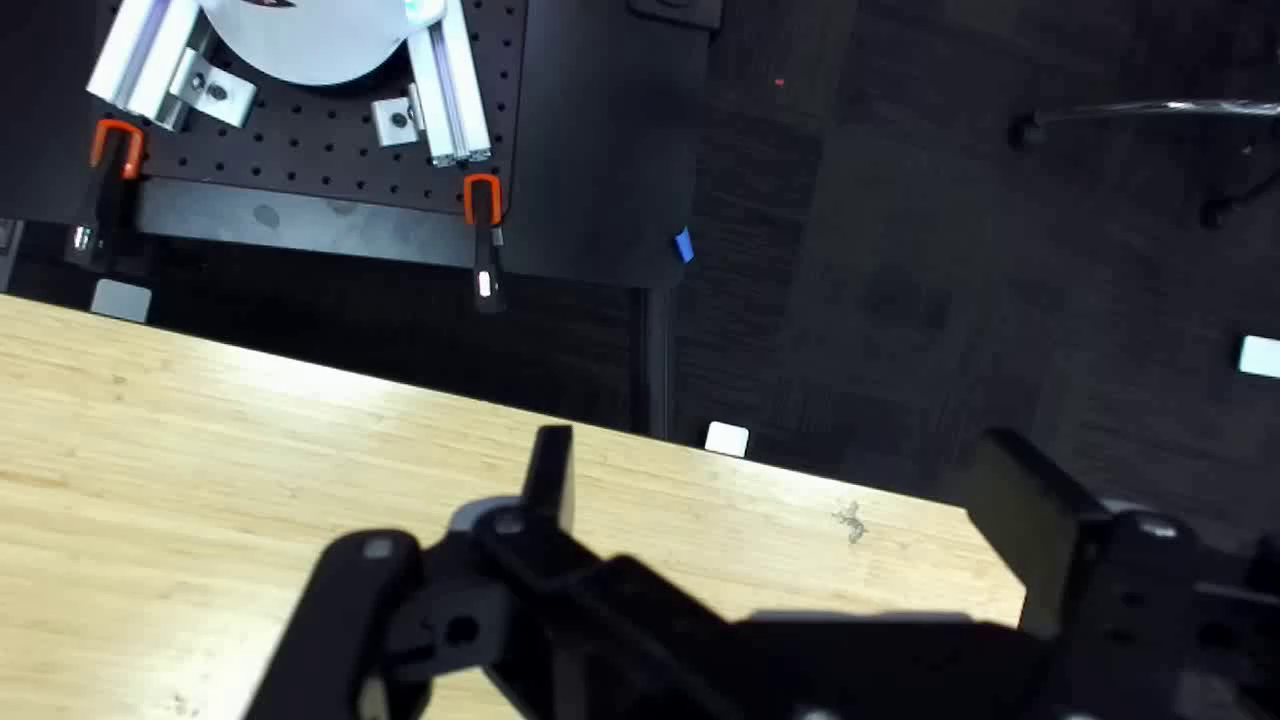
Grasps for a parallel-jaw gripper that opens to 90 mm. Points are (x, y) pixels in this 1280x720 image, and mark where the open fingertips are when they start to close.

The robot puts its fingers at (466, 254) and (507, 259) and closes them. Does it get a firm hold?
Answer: Yes

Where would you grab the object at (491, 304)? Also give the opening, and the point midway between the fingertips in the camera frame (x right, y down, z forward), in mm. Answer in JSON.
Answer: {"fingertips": [[462, 245], [509, 245]], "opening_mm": 37, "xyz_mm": [-124, -95, 590]}

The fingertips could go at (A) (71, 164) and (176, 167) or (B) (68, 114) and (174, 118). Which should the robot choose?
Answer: A

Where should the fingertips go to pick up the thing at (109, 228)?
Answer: [[68, 196], [156, 215]]

